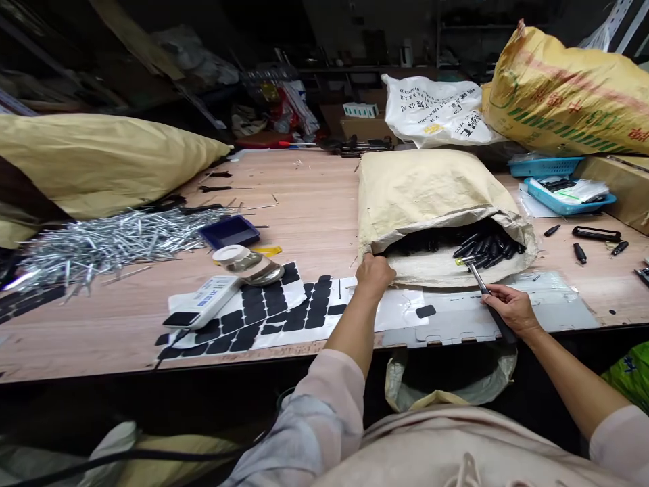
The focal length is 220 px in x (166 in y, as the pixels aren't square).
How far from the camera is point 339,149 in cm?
109.7

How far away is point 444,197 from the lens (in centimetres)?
50.3

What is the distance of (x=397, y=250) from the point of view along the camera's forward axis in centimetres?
54.2

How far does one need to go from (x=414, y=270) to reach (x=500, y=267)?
21.0cm

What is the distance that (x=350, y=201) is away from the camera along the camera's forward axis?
801mm

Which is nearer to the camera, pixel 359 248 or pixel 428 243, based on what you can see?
pixel 428 243

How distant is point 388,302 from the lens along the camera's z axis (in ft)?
1.49

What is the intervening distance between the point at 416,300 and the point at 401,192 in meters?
0.36

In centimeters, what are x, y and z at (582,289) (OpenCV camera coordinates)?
(52.3, 14.1, 28.5)

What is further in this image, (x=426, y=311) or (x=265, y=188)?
(x=265, y=188)

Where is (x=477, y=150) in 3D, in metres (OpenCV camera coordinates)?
(0.546, -0.496, 0.691)

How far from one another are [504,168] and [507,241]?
50.8 centimetres

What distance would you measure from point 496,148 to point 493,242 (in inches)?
21.57

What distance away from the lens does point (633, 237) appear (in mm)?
292

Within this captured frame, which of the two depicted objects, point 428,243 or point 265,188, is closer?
point 428,243

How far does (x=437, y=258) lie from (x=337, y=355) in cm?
33.5

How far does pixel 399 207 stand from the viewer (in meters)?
0.54

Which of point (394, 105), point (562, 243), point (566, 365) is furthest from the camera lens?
point (394, 105)

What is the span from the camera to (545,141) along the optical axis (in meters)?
0.43

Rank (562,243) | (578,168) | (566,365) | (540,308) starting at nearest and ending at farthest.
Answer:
(566,365) → (540,308) → (562,243) → (578,168)

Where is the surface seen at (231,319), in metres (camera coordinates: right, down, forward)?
(-0.171, 0.209, 0.590)

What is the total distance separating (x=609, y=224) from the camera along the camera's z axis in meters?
0.34

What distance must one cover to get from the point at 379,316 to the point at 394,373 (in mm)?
145
